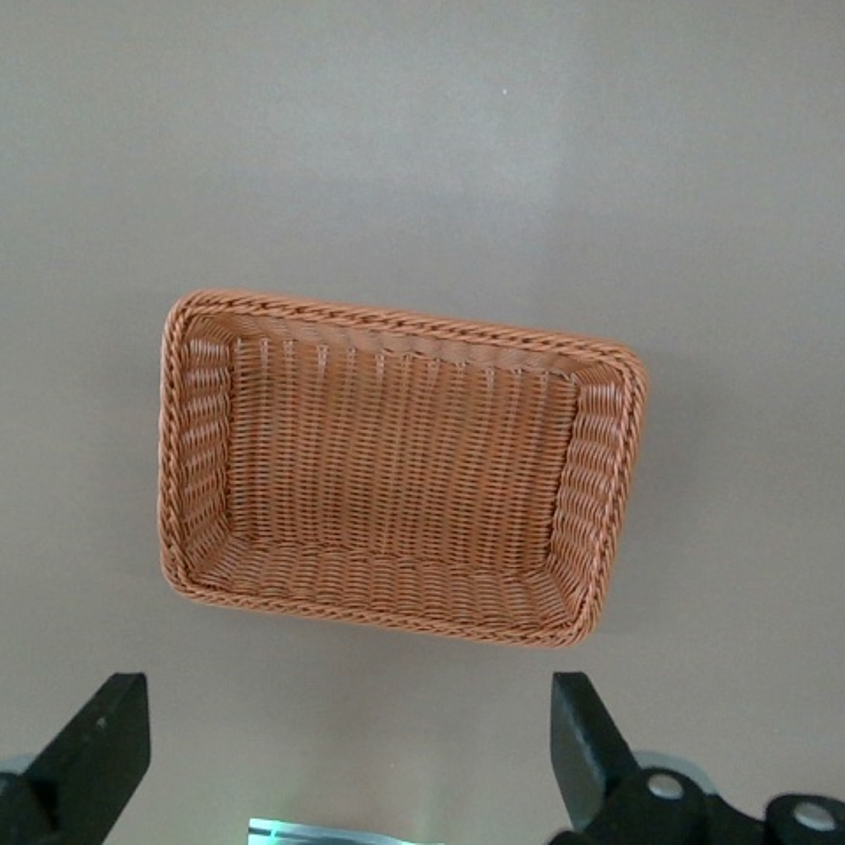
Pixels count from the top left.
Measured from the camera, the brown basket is 55.7 cm away.
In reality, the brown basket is 23.8 cm wide.
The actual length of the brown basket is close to 34.1 cm.
